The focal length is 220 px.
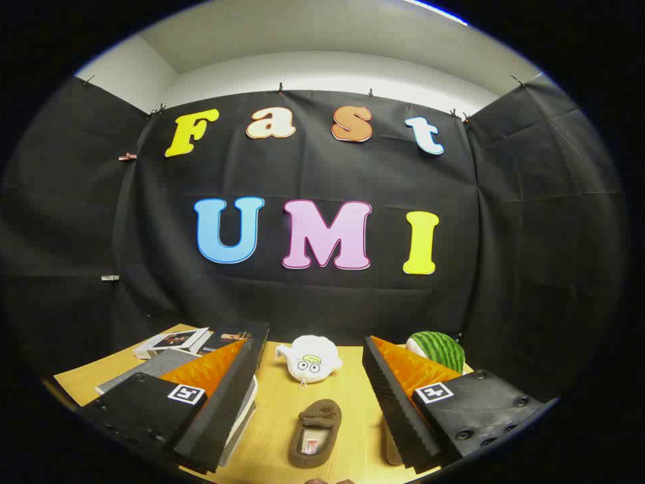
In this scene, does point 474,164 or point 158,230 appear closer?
point 158,230

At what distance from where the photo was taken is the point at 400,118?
3.029ft

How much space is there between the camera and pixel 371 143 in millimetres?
905

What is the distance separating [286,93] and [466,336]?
173.5 centimetres

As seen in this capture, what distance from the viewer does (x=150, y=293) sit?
2.715 feet

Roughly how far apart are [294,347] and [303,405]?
205 millimetres

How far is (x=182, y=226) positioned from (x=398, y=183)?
99.7 centimetres

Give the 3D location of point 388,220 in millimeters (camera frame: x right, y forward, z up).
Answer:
(283, 910, 105)

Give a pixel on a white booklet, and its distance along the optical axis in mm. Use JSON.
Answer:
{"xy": [170, 341], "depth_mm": 525}

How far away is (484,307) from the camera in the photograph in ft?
2.82

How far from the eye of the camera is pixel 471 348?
84.6cm

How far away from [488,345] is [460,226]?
2.376ft

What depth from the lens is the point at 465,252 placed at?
939 mm

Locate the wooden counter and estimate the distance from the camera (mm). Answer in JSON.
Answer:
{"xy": [349, 389], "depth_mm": 469}

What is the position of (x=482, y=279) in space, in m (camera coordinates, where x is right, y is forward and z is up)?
(0.829, 0.902, -0.212)

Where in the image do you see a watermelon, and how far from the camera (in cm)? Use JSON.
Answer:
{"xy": [439, 349], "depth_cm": 45.3}

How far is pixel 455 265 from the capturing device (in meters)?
0.93

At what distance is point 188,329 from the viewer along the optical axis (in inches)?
32.29

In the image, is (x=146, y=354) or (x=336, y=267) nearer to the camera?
(x=146, y=354)

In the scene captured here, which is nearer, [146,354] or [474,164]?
[146,354]
